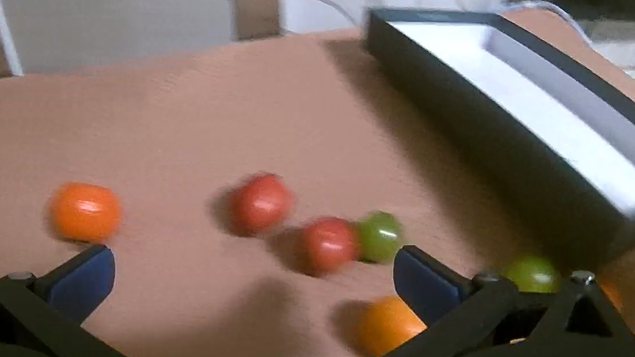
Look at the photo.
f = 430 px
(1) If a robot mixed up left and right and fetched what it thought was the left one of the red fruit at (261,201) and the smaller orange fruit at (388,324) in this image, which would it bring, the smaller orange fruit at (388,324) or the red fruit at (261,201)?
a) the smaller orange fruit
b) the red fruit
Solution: a
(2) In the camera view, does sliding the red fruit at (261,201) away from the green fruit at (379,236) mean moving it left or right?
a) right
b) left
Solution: b
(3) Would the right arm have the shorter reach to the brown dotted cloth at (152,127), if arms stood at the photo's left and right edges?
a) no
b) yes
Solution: a
